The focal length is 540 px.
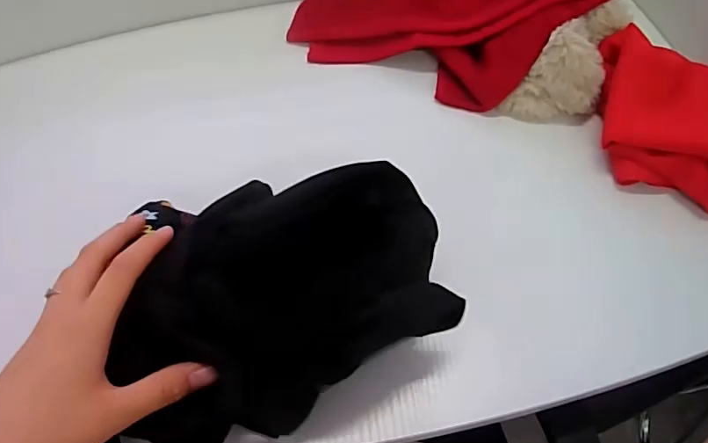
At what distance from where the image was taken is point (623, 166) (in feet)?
1.540

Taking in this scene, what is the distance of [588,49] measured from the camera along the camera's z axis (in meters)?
0.465

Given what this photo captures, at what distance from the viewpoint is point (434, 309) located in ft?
1.095

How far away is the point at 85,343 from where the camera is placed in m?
0.253

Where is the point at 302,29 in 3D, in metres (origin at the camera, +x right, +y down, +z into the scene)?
(-0.052, -0.210, 0.563)

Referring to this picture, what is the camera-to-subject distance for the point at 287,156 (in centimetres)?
49.4

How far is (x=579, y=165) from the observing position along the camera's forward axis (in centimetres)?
49.1

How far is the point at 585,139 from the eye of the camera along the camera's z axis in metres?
0.512

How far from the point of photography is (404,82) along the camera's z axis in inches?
20.81

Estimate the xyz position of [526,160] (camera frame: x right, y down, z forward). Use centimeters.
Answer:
(16.4, -5.7, 49.0)

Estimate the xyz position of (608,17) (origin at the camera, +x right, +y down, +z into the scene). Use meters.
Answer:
(0.271, -0.209, 0.489)

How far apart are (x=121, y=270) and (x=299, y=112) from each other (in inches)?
11.01

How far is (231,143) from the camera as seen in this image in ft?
1.644
